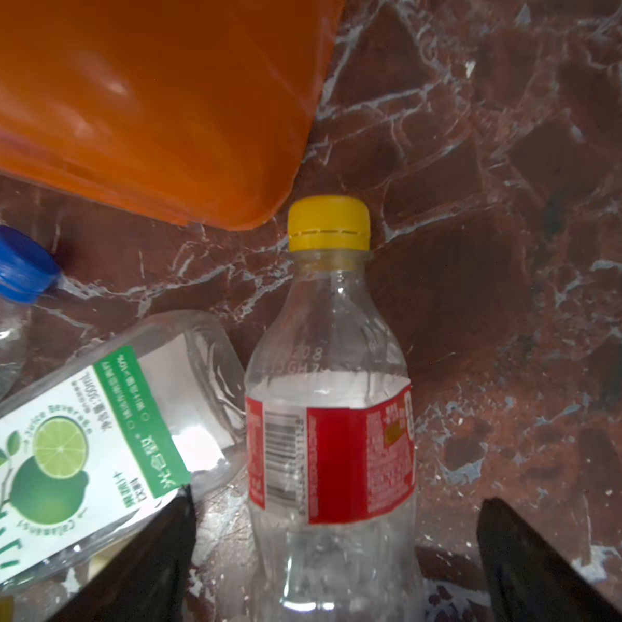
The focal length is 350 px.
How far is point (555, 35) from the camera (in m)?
0.148
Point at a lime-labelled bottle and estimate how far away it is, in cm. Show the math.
Location: (62, 469)
Opposite edges: (17, 394), (103, 548)
Apparent span = sqrt((103 - 17)^2 + (548 - 394)^2) = 176 px
Real span ≈ 6.4 cm
Distance from the camera = focal length * real span / apparent span = 350 * 6.4 / 176 = 12.7 cm
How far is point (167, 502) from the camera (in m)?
0.126
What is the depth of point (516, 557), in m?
0.072
